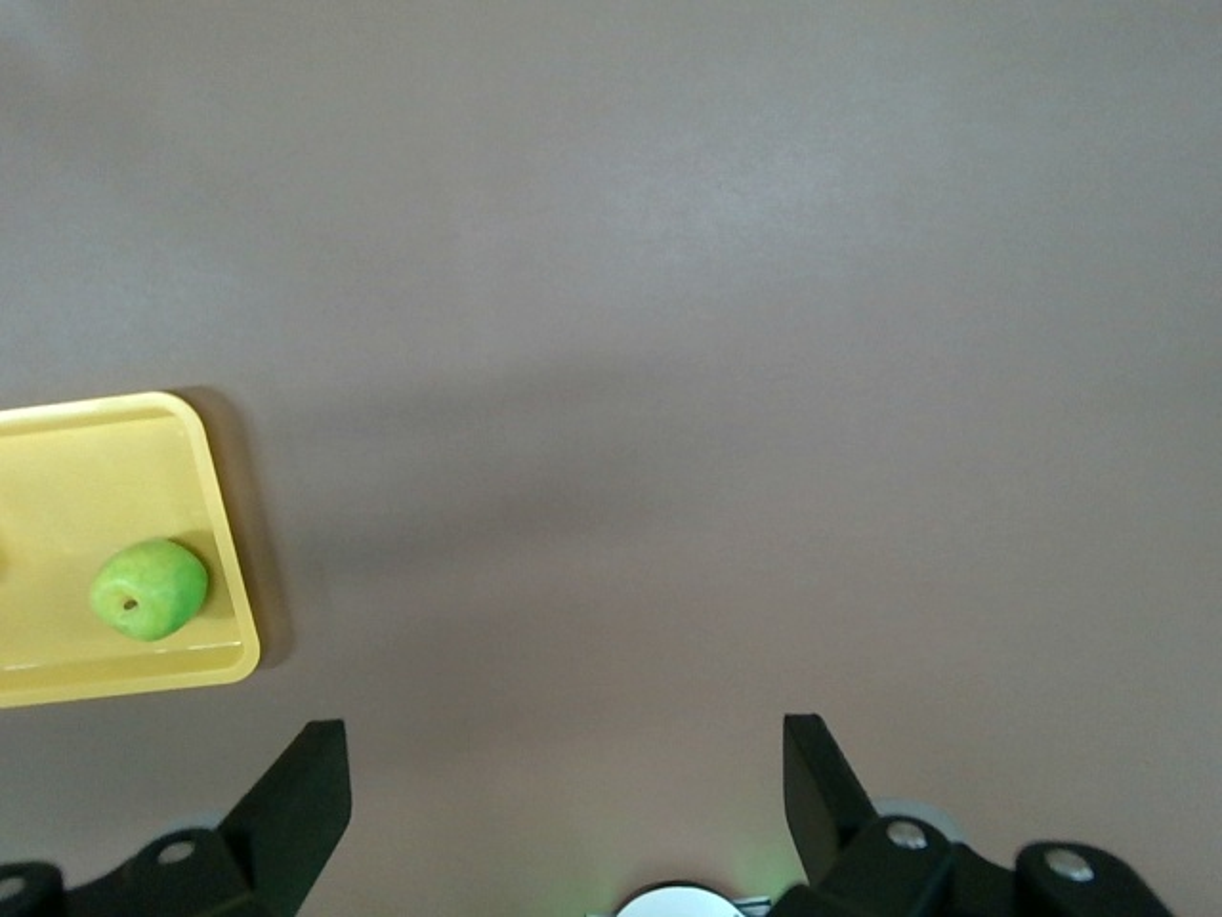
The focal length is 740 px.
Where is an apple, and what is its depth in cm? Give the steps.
Location: (151, 587)
Edges: (115, 554), (184, 623)
Size in pixels = √((184 − 115)² + (623 − 554)²) = 98 px
True size ≈ 7.8 cm
Distance = focal length × true size / size in pixels = 740 × 7.8 / 98 = 58.9 cm
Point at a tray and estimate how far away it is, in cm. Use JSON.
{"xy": [94, 681], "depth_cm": 66.2}
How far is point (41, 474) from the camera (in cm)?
63.7
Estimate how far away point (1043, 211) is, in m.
0.571
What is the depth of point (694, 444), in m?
0.623
